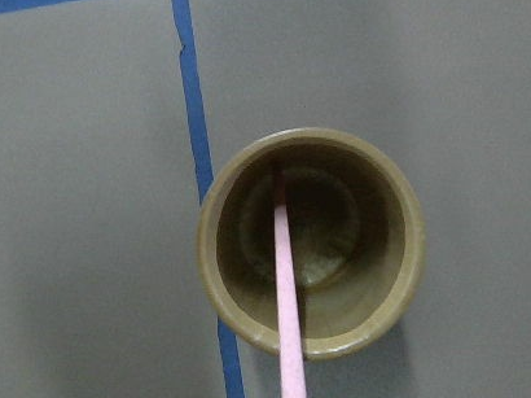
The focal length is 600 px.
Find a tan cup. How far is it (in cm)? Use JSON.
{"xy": [356, 224], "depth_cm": 29.9}
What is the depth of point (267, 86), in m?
0.346
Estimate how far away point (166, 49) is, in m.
0.350
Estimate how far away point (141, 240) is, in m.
0.345
